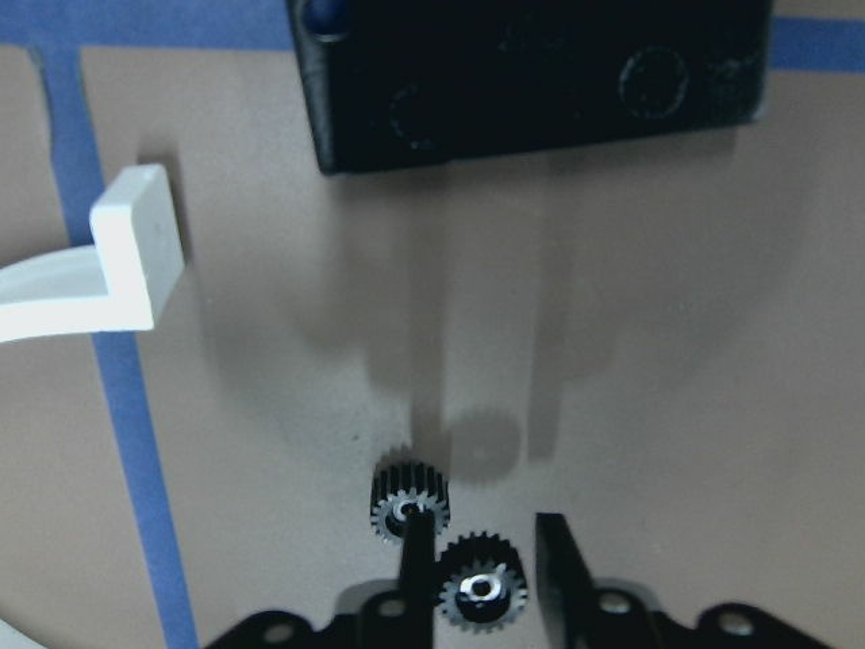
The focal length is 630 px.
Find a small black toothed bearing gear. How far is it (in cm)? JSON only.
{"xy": [407, 487], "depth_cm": 16.7}
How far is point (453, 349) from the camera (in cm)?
15.7
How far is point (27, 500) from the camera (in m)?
0.170
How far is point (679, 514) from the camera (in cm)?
18.7
